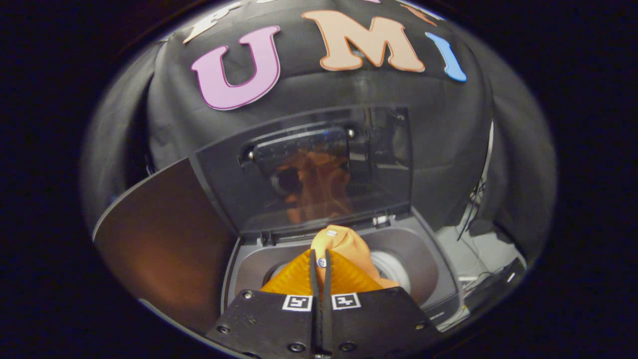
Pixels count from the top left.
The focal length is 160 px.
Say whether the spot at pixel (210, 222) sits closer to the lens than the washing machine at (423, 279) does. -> no
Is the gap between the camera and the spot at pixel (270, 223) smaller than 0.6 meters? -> yes
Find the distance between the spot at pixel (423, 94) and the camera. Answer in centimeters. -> It's roughly 33.5 centimeters from the lens.
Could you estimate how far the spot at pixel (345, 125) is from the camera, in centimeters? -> 20.5 centimeters from the camera.
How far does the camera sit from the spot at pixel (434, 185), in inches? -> That's 20.4 inches.
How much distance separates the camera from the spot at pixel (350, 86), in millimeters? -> The camera is 332 millimeters from the spot at pixel (350, 86).
